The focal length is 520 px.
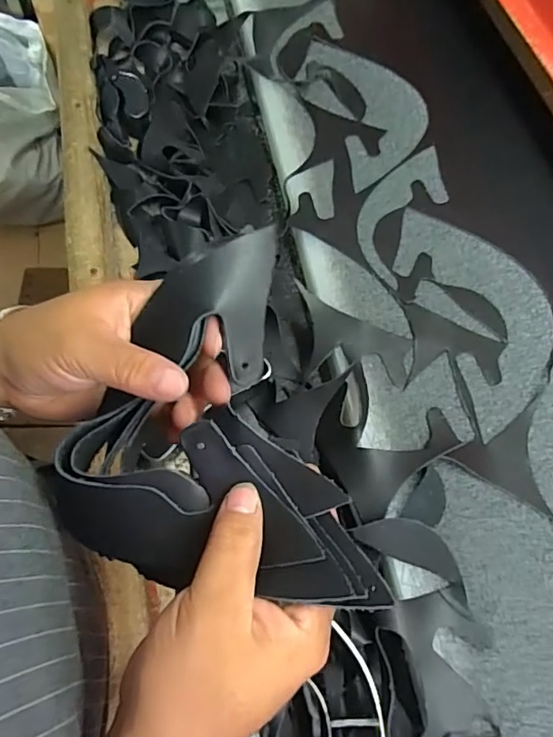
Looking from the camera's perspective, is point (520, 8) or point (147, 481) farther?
point (520, 8)

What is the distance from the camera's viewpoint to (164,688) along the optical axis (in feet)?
0.667

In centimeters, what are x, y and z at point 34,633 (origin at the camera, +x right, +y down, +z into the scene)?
(-10.0, 11.0, 21.8)

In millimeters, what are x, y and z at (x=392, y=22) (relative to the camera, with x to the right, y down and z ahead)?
(165, -494, 734)

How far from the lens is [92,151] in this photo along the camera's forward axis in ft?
1.792

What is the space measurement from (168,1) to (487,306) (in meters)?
0.612

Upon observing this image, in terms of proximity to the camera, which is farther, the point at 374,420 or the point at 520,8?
the point at 520,8

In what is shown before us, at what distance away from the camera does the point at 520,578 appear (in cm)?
41.3

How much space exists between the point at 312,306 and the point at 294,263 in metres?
0.102

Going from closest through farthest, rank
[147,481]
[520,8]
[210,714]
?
1. [210,714]
2. [147,481]
3. [520,8]

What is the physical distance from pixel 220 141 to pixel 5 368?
475 mm

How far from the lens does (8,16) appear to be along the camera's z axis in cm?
144.3

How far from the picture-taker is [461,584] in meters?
0.403

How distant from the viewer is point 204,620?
0.673 ft

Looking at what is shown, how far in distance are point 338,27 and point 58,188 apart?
3.898 feet

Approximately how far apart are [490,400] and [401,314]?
0.374 ft

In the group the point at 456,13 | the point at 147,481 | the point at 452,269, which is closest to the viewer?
the point at 147,481

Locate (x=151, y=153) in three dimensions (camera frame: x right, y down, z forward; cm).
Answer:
(-13.9, -24.1, 57.5)

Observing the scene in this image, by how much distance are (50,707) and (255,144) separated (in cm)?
60.8

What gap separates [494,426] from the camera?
46.7 cm

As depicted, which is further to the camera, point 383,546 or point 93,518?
point 383,546

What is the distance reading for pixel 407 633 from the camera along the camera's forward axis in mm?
384

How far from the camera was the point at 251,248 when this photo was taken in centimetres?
27.3
